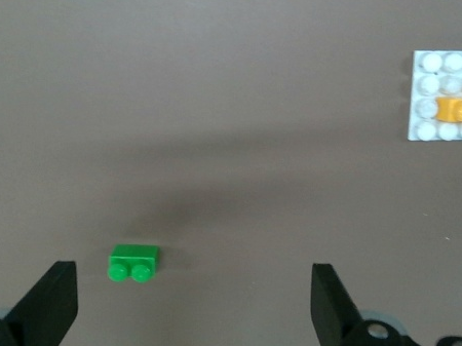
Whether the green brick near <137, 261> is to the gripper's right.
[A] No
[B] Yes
[A]
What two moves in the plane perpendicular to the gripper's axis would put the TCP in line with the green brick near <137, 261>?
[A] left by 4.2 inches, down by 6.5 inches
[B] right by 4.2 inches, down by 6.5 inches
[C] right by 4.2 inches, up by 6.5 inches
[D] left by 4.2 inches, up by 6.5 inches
[A]
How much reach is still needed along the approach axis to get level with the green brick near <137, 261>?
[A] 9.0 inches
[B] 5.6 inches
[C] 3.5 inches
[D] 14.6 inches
[D]
